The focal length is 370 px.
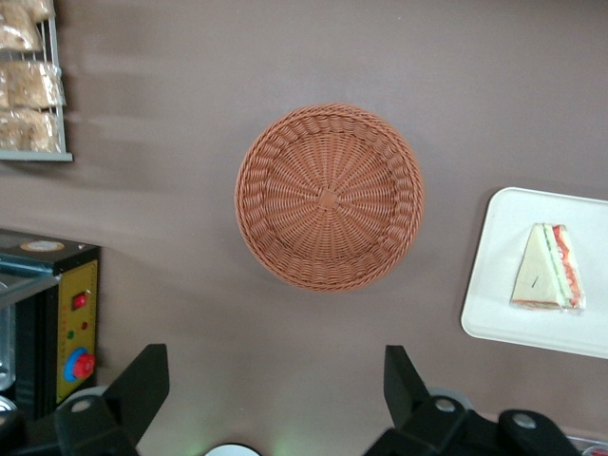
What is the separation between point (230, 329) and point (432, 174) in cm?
45.5

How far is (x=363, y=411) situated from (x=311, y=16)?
2.299 feet

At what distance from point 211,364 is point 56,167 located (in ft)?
1.50

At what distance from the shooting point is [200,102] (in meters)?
0.61

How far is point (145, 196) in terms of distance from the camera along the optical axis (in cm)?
65.3

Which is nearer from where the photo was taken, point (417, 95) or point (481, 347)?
point (417, 95)

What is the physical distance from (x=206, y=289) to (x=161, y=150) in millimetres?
258

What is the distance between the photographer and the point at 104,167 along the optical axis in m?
0.65

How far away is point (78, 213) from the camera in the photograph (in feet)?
2.19

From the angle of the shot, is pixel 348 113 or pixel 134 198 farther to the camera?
pixel 134 198

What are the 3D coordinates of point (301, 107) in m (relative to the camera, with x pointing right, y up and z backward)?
(-0.007, 0.188, -0.554)

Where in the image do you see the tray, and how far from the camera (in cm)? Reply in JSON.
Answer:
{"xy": [494, 314], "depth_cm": 64.4}

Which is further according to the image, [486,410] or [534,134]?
[486,410]

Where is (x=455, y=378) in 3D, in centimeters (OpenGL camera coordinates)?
(27.4, -26.8, -67.4)

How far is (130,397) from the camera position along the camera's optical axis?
0.12 metres

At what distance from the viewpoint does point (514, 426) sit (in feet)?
0.31

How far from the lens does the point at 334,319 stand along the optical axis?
670 mm

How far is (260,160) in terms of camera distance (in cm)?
58.8
